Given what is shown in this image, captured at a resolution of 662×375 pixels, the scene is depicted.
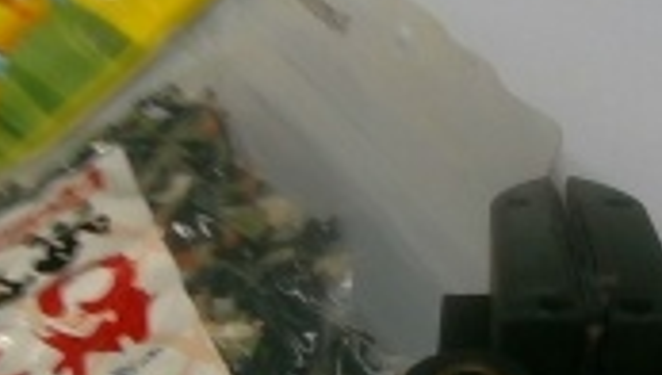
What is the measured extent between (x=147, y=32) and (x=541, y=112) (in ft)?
0.426

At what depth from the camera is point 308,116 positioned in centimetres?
27.5

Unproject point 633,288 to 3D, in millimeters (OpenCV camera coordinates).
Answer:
(30, 10, 79)

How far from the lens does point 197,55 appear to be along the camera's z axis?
0.960ft

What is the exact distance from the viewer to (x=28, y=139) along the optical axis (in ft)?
0.907

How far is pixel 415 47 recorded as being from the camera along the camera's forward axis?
27.9cm

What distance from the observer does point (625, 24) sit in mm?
276

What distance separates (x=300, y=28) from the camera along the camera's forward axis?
0.952 ft

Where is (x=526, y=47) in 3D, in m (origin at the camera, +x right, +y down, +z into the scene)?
(0.067, -0.047, 0.277)

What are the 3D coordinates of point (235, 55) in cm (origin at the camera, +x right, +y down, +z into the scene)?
(-3.0, -4.4, 29.0)

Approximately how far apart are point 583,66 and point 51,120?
0.560 feet

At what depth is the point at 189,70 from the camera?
290 mm

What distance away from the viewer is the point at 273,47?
0.289m

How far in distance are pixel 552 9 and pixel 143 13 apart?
0.136 metres

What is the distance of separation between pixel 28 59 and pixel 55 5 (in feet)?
0.067

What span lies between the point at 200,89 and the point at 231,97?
1.1 cm

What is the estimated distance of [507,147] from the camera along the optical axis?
0.257 metres
